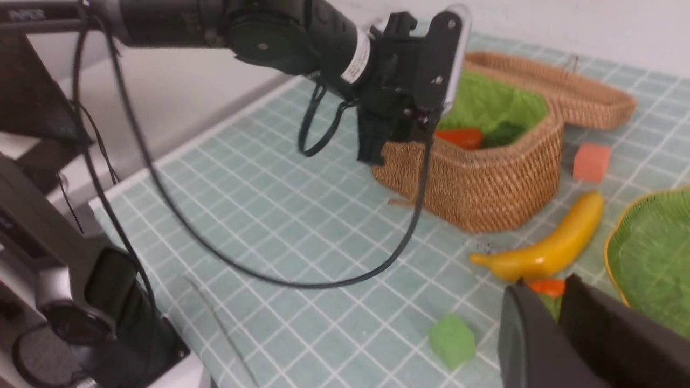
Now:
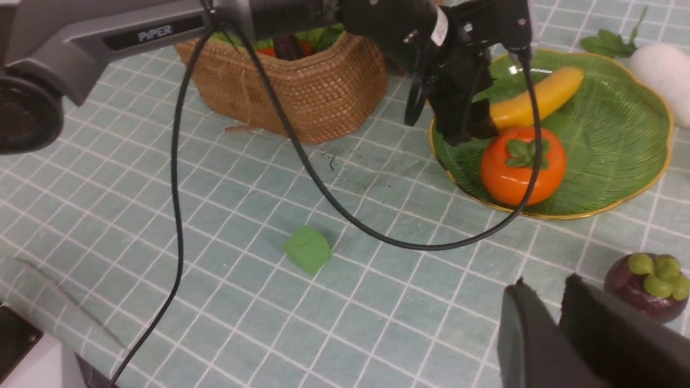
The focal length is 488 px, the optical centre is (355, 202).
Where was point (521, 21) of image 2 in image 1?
moved
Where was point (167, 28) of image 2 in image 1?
moved
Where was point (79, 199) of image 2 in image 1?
[247, 236]
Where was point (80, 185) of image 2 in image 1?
[250, 224]
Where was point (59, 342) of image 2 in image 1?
[201, 364]
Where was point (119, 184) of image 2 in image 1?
[284, 231]
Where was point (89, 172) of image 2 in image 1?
[259, 214]
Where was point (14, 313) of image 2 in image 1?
[171, 325]
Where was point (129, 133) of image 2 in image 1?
[299, 186]
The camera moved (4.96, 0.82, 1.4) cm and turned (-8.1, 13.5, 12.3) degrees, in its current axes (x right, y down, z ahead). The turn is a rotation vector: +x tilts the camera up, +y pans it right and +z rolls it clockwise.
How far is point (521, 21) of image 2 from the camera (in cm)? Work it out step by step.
Same point in image 1: it moved, so can't triangulate
Depth by eye ≈ 39.8 cm
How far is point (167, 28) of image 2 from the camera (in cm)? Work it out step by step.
Same point in image 1: it moved, so can't triangulate
Depth by eye ≈ 33.6 cm
